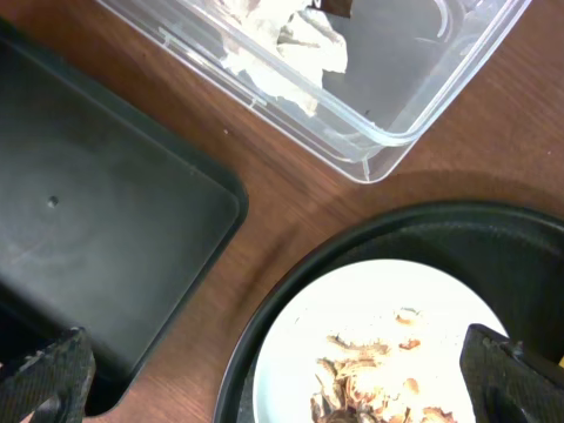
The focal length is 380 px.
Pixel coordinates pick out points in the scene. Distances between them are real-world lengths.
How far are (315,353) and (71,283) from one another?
191 millimetres

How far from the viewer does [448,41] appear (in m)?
0.310

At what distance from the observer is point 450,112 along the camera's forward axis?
308mm

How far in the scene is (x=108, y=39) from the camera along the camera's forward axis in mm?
308

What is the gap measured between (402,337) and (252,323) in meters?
0.110

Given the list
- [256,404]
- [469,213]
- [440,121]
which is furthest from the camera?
[440,121]

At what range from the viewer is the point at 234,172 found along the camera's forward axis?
0.977 ft

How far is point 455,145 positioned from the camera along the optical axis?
0.305 m

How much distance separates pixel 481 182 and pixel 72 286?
32.8cm

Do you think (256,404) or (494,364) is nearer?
(494,364)

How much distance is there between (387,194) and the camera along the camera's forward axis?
11.80 inches

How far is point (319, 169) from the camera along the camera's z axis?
0.985 feet

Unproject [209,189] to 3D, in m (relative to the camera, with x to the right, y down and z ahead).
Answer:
(-0.056, -0.017, 0.295)

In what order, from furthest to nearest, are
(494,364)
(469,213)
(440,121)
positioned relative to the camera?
(440,121) → (469,213) → (494,364)

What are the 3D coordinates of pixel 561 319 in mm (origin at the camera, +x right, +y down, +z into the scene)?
(213, 82, 288)

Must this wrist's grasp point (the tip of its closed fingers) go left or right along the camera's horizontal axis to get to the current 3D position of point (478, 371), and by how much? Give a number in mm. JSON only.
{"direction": "right", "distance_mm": 47}

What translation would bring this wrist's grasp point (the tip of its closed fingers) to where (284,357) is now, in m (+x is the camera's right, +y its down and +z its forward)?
(0.003, 0.072, 0.180)

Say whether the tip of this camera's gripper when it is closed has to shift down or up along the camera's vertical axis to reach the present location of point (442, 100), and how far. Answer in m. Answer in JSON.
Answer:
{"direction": "up", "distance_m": 0.094}

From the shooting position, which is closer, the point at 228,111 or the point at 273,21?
the point at 273,21

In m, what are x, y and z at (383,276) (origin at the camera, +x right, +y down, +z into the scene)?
(0.074, 0.048, 0.278)

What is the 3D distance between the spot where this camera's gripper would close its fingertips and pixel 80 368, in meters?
0.047

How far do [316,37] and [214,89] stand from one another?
0.292 feet

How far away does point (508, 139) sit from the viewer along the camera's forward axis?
1.007ft

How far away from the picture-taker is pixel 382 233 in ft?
0.945

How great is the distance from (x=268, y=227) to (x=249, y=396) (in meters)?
0.125

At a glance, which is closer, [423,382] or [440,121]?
[423,382]

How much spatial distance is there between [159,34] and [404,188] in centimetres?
23.2
